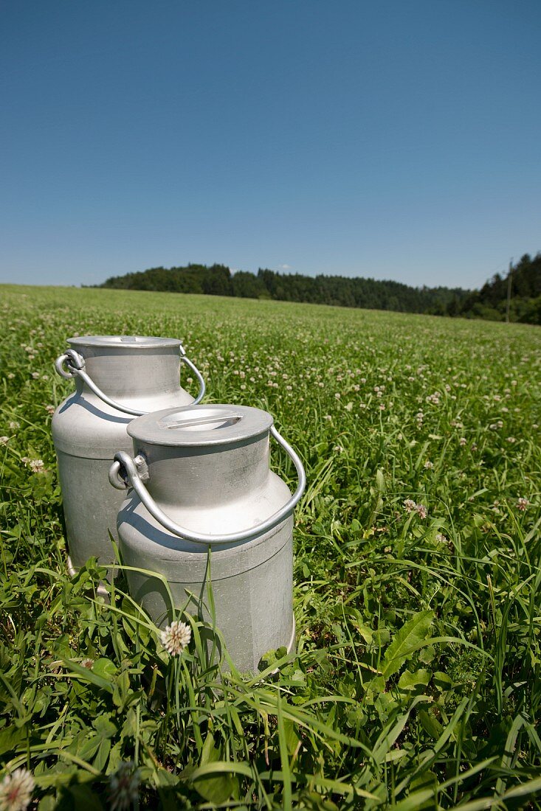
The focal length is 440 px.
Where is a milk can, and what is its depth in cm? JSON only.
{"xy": [215, 514], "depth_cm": 51.9}
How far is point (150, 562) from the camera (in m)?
0.513
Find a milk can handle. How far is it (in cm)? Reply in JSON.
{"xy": [187, 534], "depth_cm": 47.6}
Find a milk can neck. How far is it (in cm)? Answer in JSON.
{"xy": [207, 472], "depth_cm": 50.5}
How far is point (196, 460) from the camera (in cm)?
49.8
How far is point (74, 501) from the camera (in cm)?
71.2
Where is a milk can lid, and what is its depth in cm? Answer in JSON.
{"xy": [200, 426], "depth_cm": 58.7}
